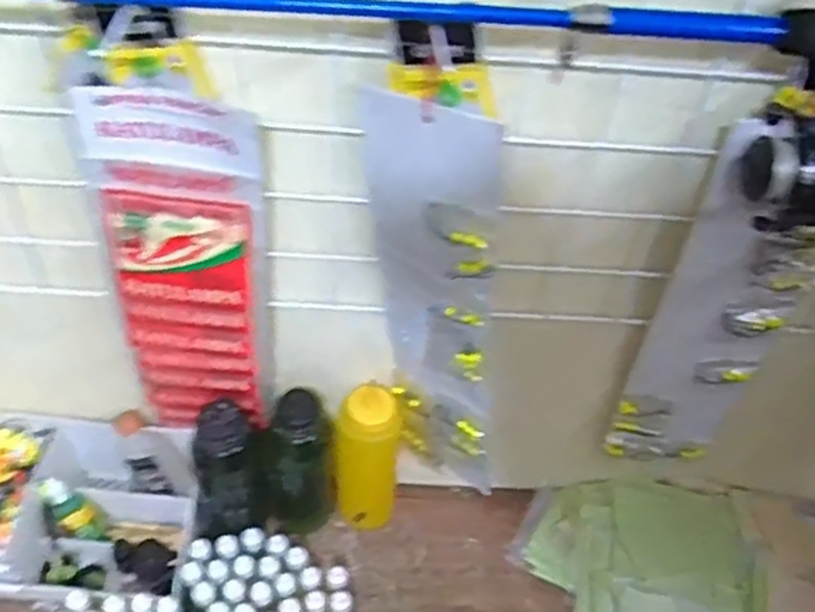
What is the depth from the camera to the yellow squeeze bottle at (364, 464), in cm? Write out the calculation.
Opposite edges: (369, 382), (369, 528)
Physical size parallel to the image plane ≈ 14.2 cm
Apparent size = 528 - 382 = 146 px
Focal length ≈ 810 px
Depth = focal length × physical size / apparent size = 810 × 14.2 / 146 = 78.8 cm
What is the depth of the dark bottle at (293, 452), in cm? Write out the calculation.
Opposite edges: (295, 387), (301, 535)
Physical size parallel to the image plane ≈ 14.3 cm
Apparent size = √((301 - 295)² + (535 - 387)²) = 148 px
Depth = focal length × physical size / apparent size = 810 × 14.3 / 148 = 78.3 cm
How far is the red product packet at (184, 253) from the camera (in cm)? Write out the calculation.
Opposite edges: (140, 86), (191, 425)
Physical size parallel to the image plane ≈ 26.1 cm
Apparent size = √((191 - 140)² + (425 - 86)²) = 343 px
Depth = focal length × physical size / apparent size = 810 × 26.1 / 343 = 61.6 cm
